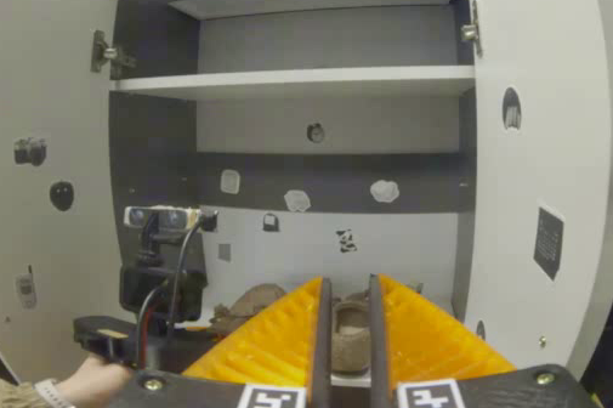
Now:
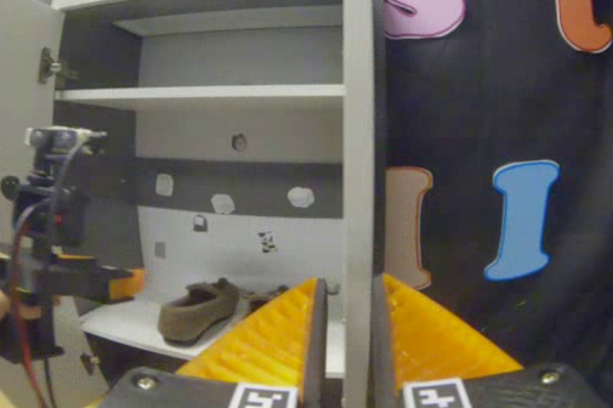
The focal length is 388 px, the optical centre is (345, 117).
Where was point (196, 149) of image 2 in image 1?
[266, 142]
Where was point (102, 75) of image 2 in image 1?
[160, 63]
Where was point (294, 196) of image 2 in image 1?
[377, 190]
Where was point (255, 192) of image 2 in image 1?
[333, 187]
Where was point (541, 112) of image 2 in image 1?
out of view
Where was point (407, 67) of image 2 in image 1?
hidden
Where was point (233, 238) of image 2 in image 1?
[308, 238]
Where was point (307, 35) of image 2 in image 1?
[387, 15]
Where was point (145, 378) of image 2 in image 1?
on the gripper
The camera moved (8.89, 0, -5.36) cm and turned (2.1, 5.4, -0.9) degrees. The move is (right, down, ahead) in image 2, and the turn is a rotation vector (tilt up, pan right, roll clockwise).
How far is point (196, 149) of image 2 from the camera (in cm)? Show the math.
In image 1: (266, 142)
Lens distortion: too large to triangulate
Depth ≈ 74.9 cm
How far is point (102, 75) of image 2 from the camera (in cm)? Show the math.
In image 1: (160, 63)
Lens distortion: too large to triangulate
Depth ≈ 62.2 cm
